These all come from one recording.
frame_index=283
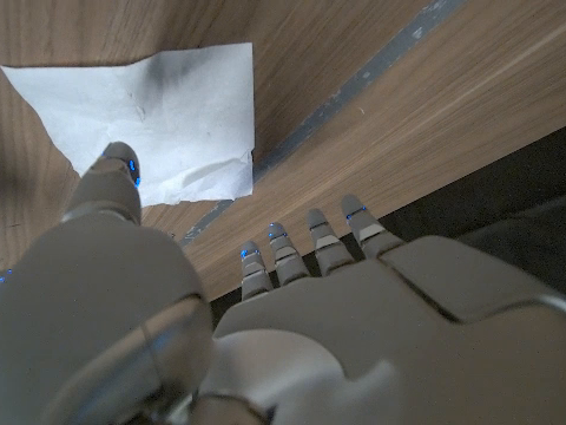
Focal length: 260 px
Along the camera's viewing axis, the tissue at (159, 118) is 19 centimetres out.
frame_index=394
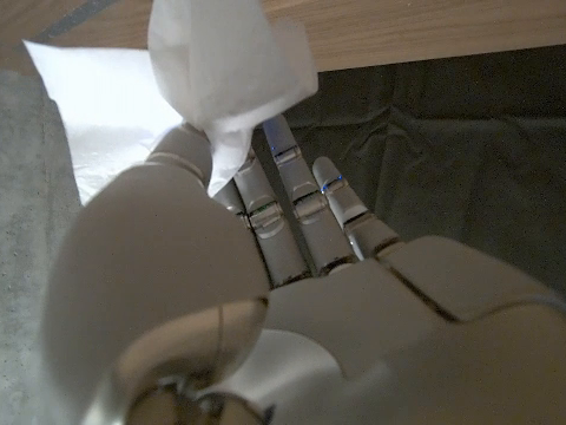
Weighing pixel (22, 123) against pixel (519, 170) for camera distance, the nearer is pixel (519, 170).
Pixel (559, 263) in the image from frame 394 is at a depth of 30 centimetres.
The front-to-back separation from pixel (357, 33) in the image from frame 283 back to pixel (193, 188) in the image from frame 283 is 7 centimetres.
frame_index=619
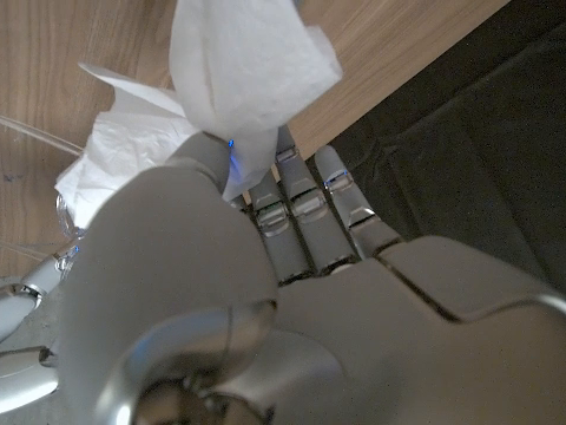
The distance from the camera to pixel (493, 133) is 38 centimetres.
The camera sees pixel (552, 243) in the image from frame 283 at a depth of 32 centimetres.
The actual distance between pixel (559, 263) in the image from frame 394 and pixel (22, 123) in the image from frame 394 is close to 110 centimetres.
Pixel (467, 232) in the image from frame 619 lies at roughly 40 centimetres from the camera.
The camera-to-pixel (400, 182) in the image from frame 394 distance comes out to 38 centimetres.
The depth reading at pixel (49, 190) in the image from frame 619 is 41 centimetres.
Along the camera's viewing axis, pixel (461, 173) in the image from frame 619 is 41 centimetres out.
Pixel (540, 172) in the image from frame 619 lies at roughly 35 centimetres from the camera.
